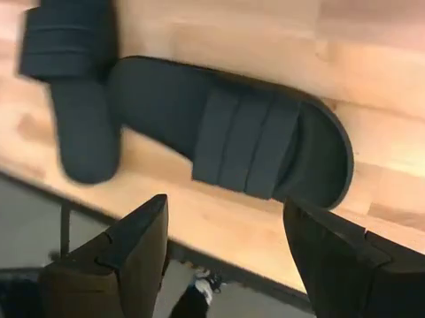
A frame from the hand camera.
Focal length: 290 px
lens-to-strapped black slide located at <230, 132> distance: 8.7 inches.
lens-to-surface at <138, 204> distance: 13.4 inches.
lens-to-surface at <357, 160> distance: 9.4 inches.
